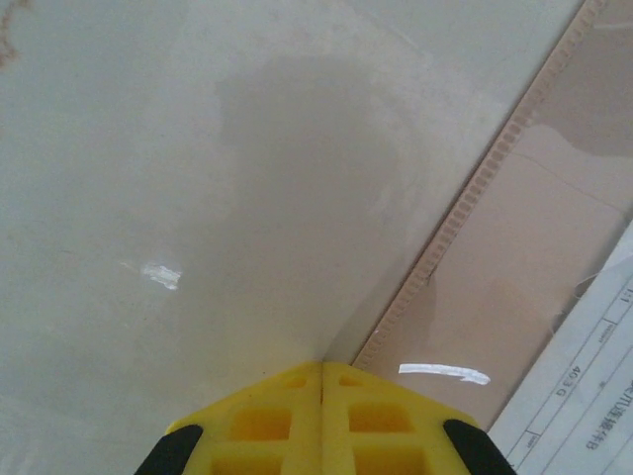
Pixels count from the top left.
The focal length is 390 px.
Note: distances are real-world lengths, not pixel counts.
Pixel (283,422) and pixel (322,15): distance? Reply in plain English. As the crow flies, pixel (283,422) to pixel (322,15) is 7.6 centimeters.
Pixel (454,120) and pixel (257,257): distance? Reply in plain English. As the crow flies, pixel (454,120) to pixel (257,257) is 5.0 centimeters.
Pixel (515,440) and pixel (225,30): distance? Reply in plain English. As the crow flies, pixel (515,440) to pixel (225,30) is 12.1 centimeters.
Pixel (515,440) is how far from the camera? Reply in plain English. Looking through the camera, pixel (515,440) is about 10.3 centimeters away.
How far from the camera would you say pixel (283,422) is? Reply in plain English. The distance from the camera to pixel (283,422) is 7.2 centimeters.
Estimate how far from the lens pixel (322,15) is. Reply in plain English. In this image, the depth of pixel (322,15) is roughly 7.2 centimeters.
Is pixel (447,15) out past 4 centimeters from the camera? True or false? true
